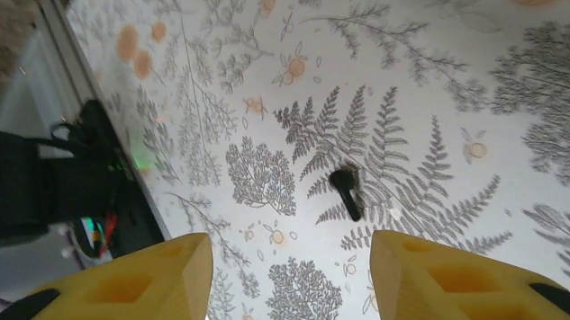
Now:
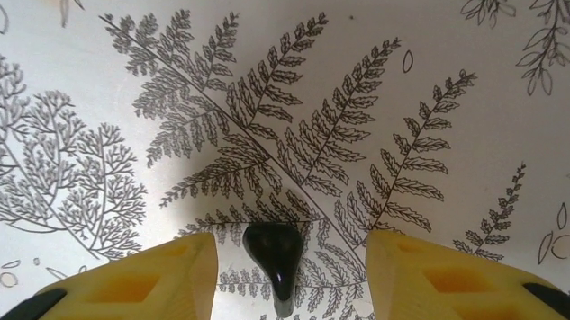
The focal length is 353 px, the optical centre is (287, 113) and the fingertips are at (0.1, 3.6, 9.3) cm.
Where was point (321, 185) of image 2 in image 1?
[356, 152]
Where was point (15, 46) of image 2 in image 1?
[250, 131]
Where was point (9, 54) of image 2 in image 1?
[248, 134]
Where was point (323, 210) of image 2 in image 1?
[360, 164]
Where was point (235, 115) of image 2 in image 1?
[318, 132]
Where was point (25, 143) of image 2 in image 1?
[253, 167]
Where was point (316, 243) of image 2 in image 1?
[362, 181]
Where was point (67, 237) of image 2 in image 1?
[269, 206]
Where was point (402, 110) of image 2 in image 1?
[375, 110]
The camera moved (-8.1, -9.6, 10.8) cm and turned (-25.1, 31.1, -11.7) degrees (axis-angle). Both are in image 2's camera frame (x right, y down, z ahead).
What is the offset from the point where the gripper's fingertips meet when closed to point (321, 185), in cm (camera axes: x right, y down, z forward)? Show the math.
Match in image 1: (356, 152)
Lens distortion: small
Without the rotation = (356, 152) rotated by (25.1, -31.1, 11.7) degrees = (162, -19)
Disparity in y = -19 - 185 = -204 px
Pixels from centre = -19 - 113 = -132 px
Depth = (focal length * move down - pixels from centre * move ahead) / disparity = (353 * (-9.6) - (-132) * 10.8) / (-204) = (-3388.8 - (-1425.6)) / (-204) = -1963.2 / (-204) = 9.6 cm
Right of the camera = (x - centre x) * depth / focal length = (321 - 287) * 9.6 / 353 = 0.9 cm
Down from the camera = (y - centre y) * depth / focal length = (185 - 113) * 9.6 / 353 = 2.0 cm
Offset = (right, down, depth) - fingertips = (0.9, 2.0, 9.6) - (0.1, 3.6, 9.3) = (0.8, -1.6, 0.3) cm
Between the fingers? maybe
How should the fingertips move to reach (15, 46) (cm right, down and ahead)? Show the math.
Match in image 1: (250, 131)
Lens distortion: small
Without the rotation = (250, 131) rotated by (25.1, -31.1, 11.7) degrees = (17, -89)
Disparity in y = -89 - 46 = -135 px
Pixels from centre = -89 - 113 = -202 px
Depth = (focal length * move down - pixels from centre * move ahead) / disparity = (353 * (-9.6) - (-202) * 10.8) / (-135) = (-3388.8 - (-2181.6)) / (-135) = -1207.2 / (-135) = 8.9 cm
Right of the camera = (x - centre x) * depth / focal length = (15 - 287) * 8.9 / 353 = -6.9 cm
Down from the camera = (y - centre y) * depth / focal length = (46 - 113) * 8.9 / 353 = -1.7 cm
Offset = (right, down, depth) - fingertips = (-6.9, -1.7, 8.9) - (0.1, 3.6, 9.3) = (-7.0, -5.3, -0.4) cm
Between the fingers? no
